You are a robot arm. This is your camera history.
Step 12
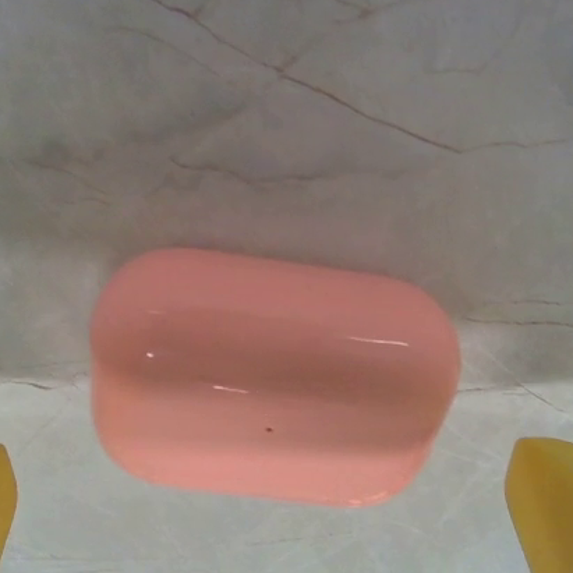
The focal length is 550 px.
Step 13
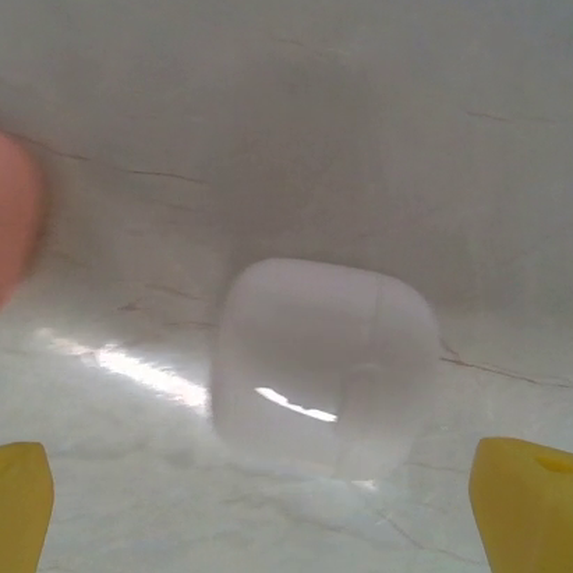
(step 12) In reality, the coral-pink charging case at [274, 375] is 58 mm wide.
